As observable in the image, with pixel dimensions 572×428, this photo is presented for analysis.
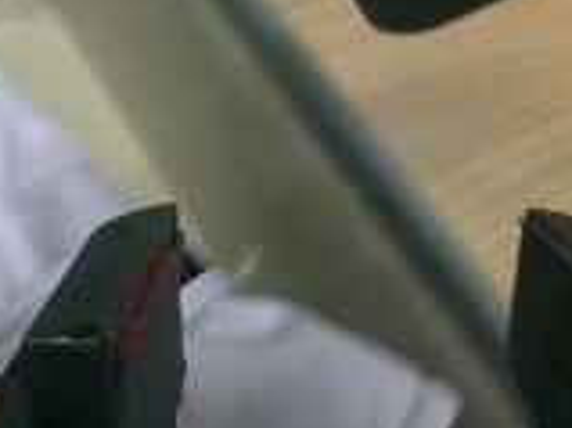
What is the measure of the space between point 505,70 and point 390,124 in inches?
2.36

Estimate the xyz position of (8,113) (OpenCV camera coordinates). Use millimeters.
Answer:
(-60, -22, 169)

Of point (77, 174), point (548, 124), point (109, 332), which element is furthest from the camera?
point (548, 124)

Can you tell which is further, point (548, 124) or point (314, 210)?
point (548, 124)

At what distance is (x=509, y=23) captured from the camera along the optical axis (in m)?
0.321

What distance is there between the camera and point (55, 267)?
14.6 centimetres

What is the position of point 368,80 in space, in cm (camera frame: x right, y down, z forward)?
(3.0, -4.8, 28.9)

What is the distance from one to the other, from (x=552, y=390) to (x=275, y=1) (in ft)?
0.764

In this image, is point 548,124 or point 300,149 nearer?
point 300,149

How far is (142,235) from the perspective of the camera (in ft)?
0.300

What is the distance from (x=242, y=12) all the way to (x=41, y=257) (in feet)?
0.232

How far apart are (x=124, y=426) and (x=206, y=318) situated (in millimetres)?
71

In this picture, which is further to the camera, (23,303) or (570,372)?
(23,303)

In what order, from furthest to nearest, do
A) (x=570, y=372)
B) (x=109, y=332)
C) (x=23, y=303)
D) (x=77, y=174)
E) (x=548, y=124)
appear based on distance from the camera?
(x=548, y=124), (x=77, y=174), (x=23, y=303), (x=570, y=372), (x=109, y=332)

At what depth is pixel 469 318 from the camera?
0.464ft

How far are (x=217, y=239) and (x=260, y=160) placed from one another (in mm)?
43

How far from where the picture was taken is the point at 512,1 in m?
0.329

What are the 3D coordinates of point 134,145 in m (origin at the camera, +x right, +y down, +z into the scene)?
(-0.048, -0.021, 0.247)

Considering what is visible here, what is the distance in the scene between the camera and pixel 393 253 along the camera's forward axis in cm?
15.3

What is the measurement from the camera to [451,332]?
146 millimetres

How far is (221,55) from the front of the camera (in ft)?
0.609

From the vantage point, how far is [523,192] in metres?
0.274

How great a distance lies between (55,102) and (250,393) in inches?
5.91
